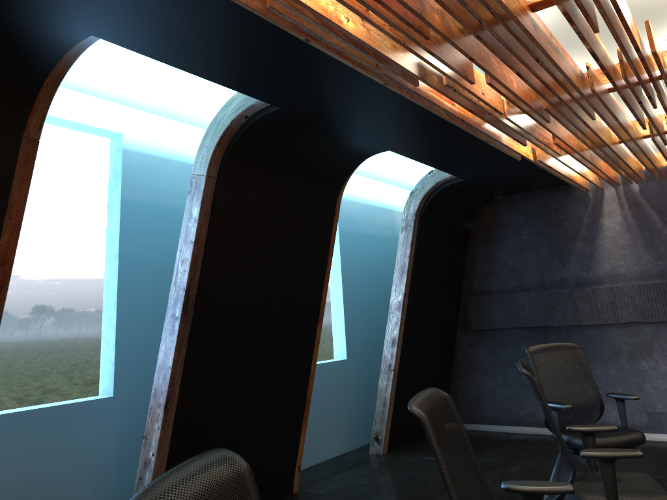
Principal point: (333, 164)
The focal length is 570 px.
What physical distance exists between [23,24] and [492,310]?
22.2ft

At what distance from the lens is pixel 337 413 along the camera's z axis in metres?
6.85

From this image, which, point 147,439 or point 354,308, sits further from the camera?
point 354,308

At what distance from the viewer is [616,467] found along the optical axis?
552 centimetres

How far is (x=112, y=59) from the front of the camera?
4.37 m

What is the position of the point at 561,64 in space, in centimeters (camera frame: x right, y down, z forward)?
(137, -60, 344)

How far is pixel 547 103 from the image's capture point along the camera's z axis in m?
4.15

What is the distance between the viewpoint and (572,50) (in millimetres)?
4709

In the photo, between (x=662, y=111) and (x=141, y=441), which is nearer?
(x=141, y=441)

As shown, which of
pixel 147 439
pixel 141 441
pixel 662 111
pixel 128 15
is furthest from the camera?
pixel 662 111

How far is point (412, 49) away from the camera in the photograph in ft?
10.1

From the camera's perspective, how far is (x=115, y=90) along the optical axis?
492cm

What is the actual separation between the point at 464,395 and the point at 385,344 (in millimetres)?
1836

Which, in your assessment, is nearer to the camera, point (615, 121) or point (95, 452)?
point (95, 452)

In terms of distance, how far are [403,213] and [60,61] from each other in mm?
4667

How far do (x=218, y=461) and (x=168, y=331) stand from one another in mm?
2952

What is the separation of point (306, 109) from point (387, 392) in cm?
409

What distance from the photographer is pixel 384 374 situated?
6779 millimetres

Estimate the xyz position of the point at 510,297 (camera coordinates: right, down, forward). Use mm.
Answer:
(2379, 1788, 7686)

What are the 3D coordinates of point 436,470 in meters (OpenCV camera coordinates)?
(1.05, 3.11, 5.80)

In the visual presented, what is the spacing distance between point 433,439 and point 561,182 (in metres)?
5.90

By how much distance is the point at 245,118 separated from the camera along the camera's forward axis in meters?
4.29

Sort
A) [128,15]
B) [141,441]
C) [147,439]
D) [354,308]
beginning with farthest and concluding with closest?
[354,308]
[141,441]
[147,439]
[128,15]
